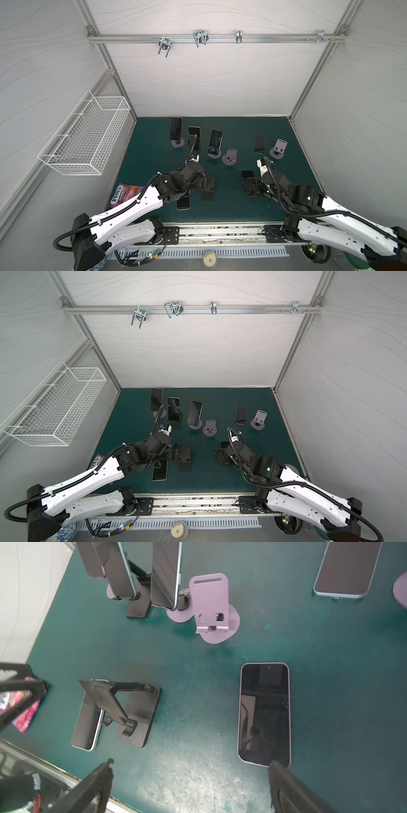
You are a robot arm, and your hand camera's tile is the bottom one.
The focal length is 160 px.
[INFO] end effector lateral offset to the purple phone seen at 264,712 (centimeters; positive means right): +11.5
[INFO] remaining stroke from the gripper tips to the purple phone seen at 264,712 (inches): 5.4
